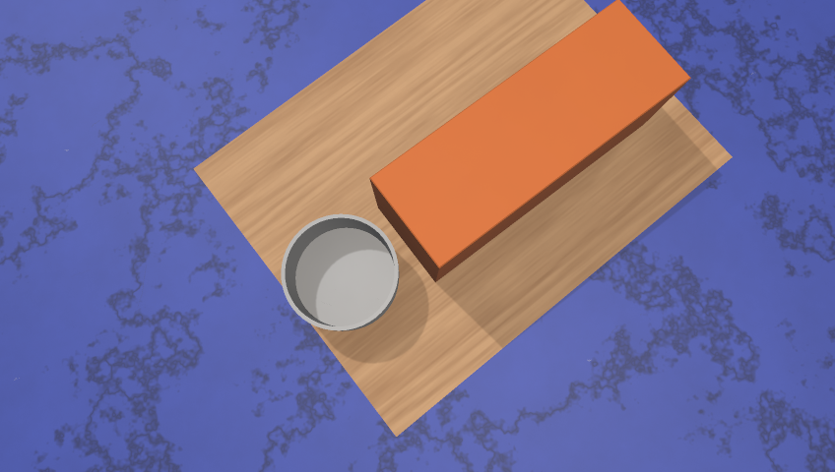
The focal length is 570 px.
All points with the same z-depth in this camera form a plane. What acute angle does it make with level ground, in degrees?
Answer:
11°
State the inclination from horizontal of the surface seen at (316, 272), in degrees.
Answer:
0°
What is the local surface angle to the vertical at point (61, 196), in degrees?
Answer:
90°
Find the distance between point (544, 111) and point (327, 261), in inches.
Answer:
7.8 in
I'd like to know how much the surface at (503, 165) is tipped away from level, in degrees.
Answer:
0°
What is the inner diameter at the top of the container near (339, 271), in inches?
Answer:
3.1 in
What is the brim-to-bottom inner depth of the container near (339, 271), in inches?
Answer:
1.3 in
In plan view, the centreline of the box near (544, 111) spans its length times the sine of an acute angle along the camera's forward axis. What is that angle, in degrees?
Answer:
37°
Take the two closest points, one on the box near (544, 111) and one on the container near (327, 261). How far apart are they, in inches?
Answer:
0.4 in
